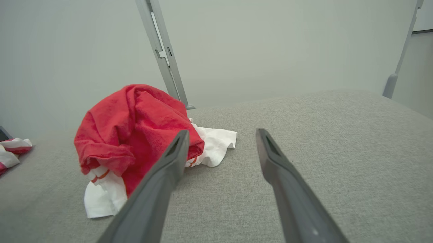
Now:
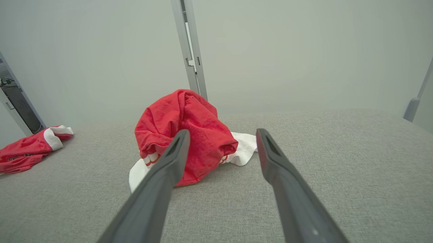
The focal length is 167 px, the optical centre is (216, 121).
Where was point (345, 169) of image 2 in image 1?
[327, 159]
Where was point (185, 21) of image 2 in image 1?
[150, 10]
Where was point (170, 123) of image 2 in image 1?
[115, 127]
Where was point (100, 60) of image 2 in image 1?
[61, 60]
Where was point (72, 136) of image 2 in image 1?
[31, 149]
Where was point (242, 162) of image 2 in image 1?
[214, 163]
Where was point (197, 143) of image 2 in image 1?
[154, 148]
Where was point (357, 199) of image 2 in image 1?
[341, 195]
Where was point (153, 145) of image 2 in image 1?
[93, 159]
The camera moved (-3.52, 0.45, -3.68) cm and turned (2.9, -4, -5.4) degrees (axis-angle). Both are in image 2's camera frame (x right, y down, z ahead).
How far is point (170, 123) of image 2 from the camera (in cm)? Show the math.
Match in image 1: (115, 127)
Lens distortion: small
With the camera's turn undone = (115, 127) rotated by (-2.9, 4, 5.4) degrees = (130, 126)
Shift in x = 130 − 170 = -40 px
Pixels from centre = 130 − 216 = -86 px
Depth = (focal length × move right − pixels from centre × move ahead) ÷ shift = (167 × (-3.52) − (-86) × (-3.68)) ÷ (-40) = (-587.84 − 316.48) ÷ (-40) = -904.32 ÷ (-40) = 22.6 cm
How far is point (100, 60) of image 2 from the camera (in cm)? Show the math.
Match in image 1: (61, 60)
Lens distortion: too large to triangulate
Depth ≈ 77.3 cm
